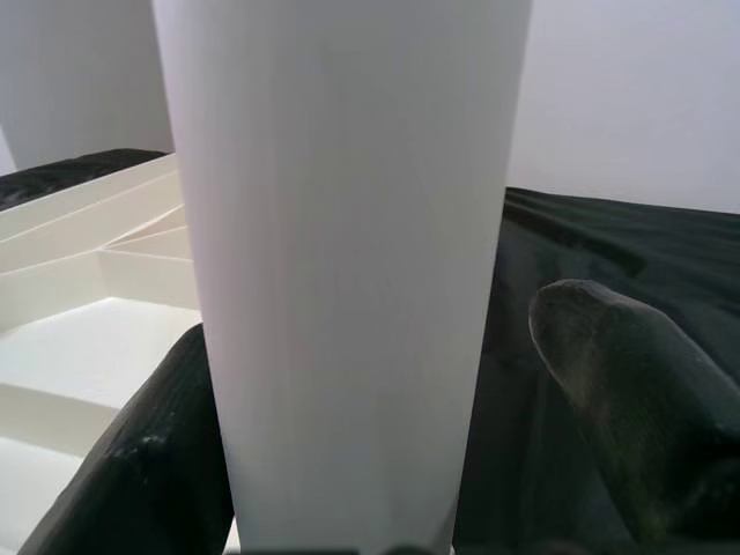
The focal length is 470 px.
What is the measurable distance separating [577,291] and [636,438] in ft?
0.103

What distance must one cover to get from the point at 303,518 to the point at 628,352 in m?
0.054

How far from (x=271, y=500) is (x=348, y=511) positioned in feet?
0.037

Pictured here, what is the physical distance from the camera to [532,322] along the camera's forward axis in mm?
99

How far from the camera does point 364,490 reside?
0.207ft

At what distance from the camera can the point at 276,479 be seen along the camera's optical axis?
64 millimetres

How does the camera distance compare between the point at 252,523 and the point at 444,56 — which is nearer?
the point at 444,56

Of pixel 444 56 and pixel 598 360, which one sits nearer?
pixel 444 56

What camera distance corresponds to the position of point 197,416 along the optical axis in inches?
2.39

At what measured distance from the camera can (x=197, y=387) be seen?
0.208 ft

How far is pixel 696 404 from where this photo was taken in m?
0.059

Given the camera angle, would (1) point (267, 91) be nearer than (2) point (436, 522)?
Yes

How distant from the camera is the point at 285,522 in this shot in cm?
6.7

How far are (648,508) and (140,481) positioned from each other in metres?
0.065

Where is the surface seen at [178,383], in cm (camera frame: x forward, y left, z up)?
(6.3, 2.6, -1.5)

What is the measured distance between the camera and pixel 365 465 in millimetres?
62

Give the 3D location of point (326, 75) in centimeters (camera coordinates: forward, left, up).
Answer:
(4.6, 0.4, 2.0)

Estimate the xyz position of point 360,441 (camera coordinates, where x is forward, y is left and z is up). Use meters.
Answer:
(0.060, 0.001, -0.022)

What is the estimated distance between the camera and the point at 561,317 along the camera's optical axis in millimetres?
87
